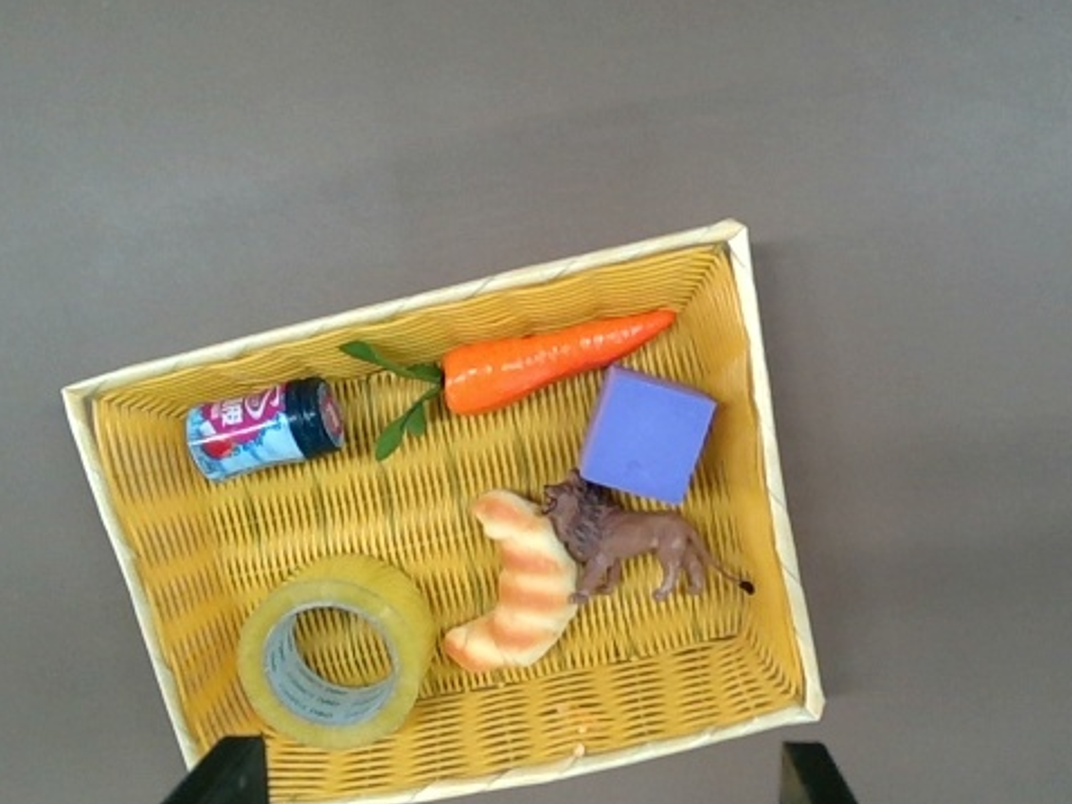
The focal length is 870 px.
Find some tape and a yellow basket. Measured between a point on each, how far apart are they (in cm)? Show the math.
Tape: at (311, 710), depth ≈ 54.1 cm
Yellow basket: at (646, 679), depth ≈ 54.4 cm
Difference across the image ≈ 21.0 cm
Depth difference = 54.4 - 54.1 = 0.3 cm
Distance = √(difference across the image² + depth difference²) = √(21.0² + 0.3²) = 21.0 cm
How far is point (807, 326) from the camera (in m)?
0.533
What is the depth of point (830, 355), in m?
0.535
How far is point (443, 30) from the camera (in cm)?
50.9
